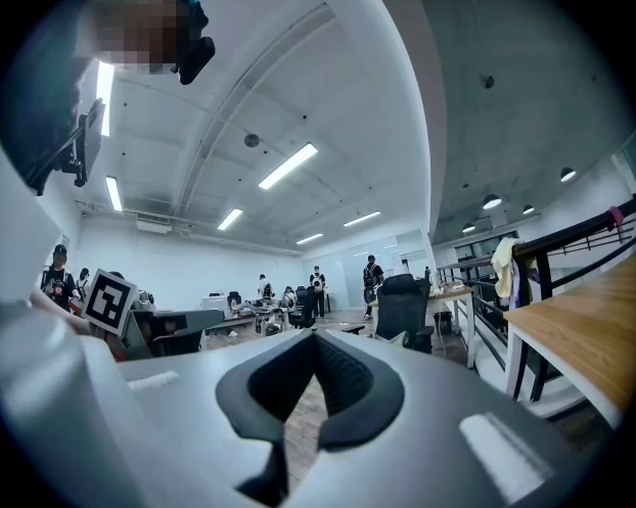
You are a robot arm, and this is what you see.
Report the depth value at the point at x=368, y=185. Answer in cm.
430.9 cm
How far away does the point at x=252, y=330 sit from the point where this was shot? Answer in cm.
369.7 cm
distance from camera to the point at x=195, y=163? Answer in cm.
227.6 cm
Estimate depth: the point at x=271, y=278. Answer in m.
5.991 m
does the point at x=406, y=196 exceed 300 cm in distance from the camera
yes
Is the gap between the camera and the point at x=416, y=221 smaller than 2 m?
no
